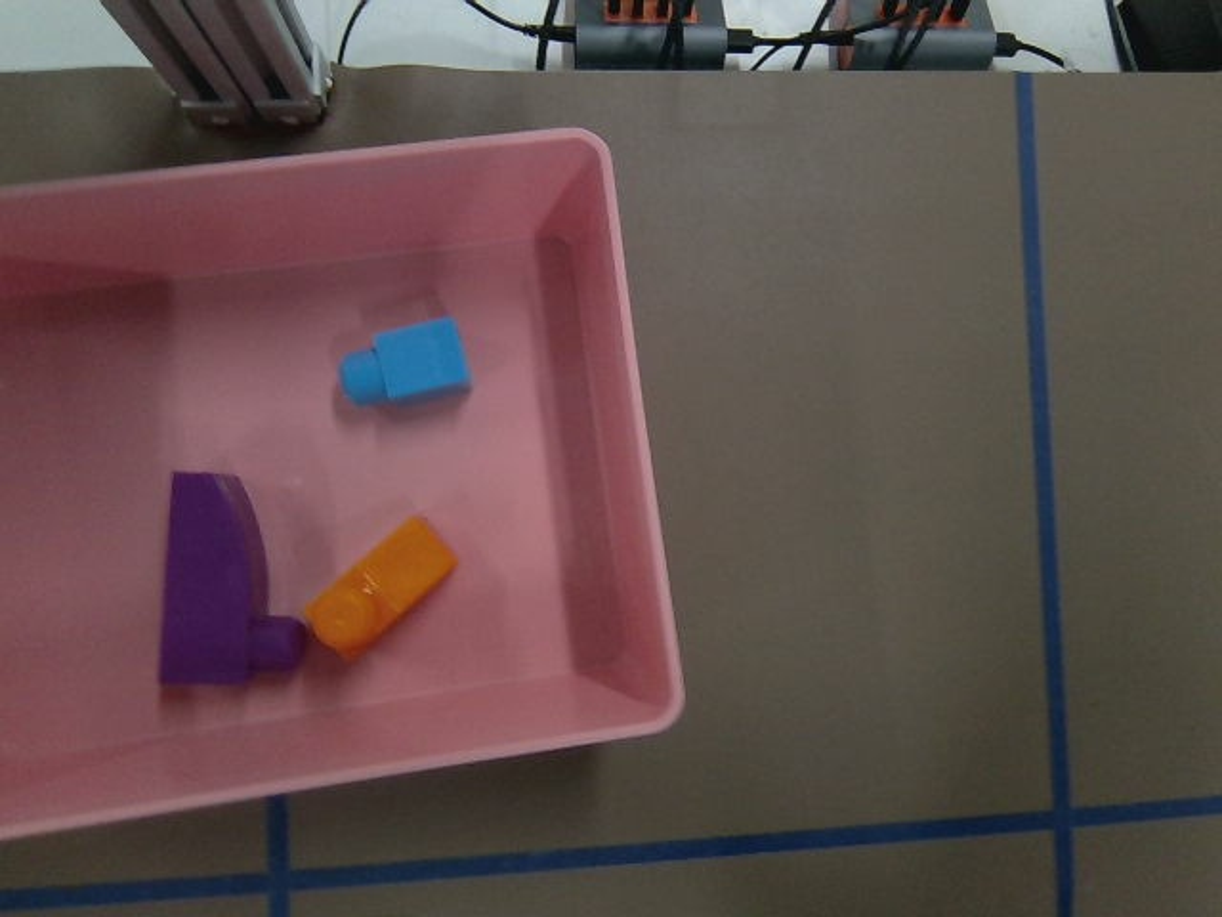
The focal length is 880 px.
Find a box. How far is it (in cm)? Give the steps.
Pixel: (640, 478)
Endpoints: (259, 160), (344, 781)
Apparent size = sqrt((344 - 259)**2 + (781 - 160)**2) = 627 px
True size ~ 24.1 cm
Distance = focal length * true size / apparent size = 880 * 24.1 / 627 = 33.8 cm
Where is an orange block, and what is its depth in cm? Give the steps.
Pixel: (384, 583)
Endpoints: (321, 640), (441, 537)
Apparent size = sqrt((441 - 321)**2 + (640 - 537)**2) = 158 px
True size ~ 7.1 cm
Distance = focal length * true size / apparent size = 880 * 7.1 / 158 = 39.5 cm
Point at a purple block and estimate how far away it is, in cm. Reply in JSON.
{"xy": [207, 604], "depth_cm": 39.5}
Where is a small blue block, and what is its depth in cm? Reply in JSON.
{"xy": [407, 363], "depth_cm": 40.9}
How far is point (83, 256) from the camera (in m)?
0.397
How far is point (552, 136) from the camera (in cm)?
35.4
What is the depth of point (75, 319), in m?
0.428
